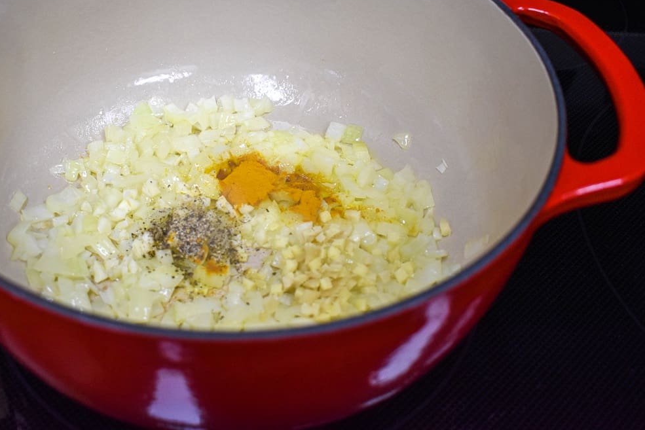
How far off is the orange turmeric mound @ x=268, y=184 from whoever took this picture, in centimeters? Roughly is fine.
about 49 cm

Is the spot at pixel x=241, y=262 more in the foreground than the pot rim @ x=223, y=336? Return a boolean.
false

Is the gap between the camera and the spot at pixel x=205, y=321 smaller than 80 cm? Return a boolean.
true

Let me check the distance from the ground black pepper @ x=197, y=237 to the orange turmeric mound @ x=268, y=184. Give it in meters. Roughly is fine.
about 0.05 m

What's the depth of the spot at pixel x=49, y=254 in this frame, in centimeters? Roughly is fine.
about 46 cm

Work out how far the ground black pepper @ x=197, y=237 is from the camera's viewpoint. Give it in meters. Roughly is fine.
about 0.47 m

